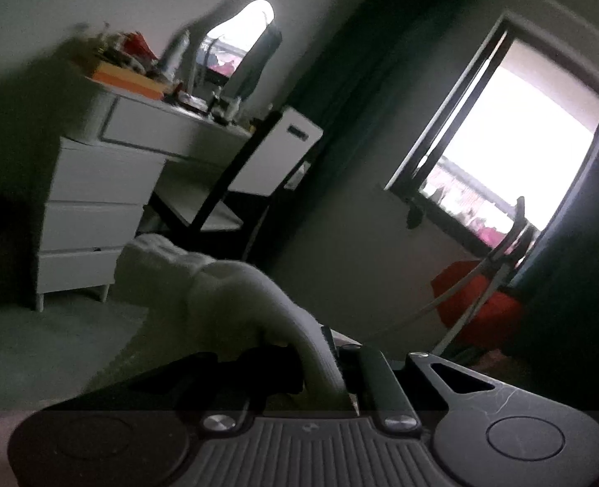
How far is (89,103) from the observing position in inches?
22.94

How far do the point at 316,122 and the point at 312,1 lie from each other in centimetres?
70.9

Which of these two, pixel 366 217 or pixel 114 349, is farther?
pixel 366 217

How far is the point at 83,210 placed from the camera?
2.428 feet

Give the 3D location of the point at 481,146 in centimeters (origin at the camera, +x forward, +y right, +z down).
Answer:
(143.4, 98.0, -54.4)

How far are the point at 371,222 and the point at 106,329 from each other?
4.267 ft

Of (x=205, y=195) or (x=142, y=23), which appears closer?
(x=142, y=23)

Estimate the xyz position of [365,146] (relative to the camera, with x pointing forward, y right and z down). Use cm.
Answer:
(157.7, 34.8, -52.0)

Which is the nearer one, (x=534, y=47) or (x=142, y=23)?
(x=142, y=23)

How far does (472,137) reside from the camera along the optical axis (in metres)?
1.453

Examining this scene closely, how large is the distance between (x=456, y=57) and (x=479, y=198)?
2.649 feet

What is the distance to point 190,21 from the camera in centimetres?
97.1

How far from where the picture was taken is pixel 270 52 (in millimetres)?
1332

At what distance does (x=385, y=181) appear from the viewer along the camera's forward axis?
154.0cm

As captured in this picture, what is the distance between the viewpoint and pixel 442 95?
1396 mm

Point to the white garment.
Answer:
[242, 297]

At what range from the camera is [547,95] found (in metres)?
1.194

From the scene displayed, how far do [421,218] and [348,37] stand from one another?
1.154 m
